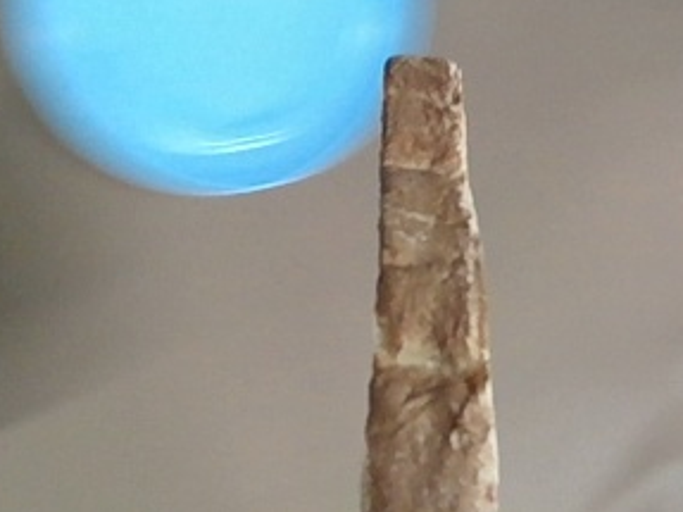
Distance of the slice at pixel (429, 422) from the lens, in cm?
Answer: 13.1 centimeters
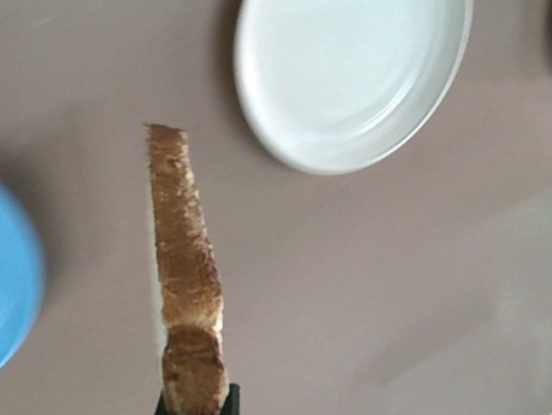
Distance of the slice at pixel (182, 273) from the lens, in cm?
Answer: 14.9 centimeters
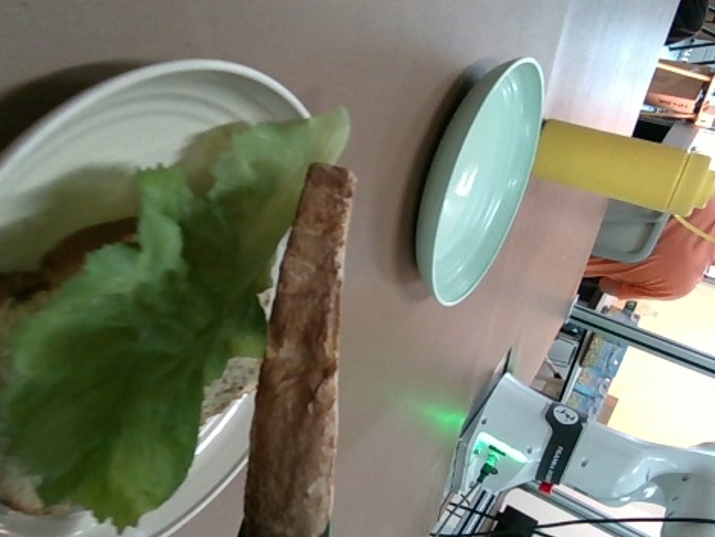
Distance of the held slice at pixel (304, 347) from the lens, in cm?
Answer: 13.5 centimeters
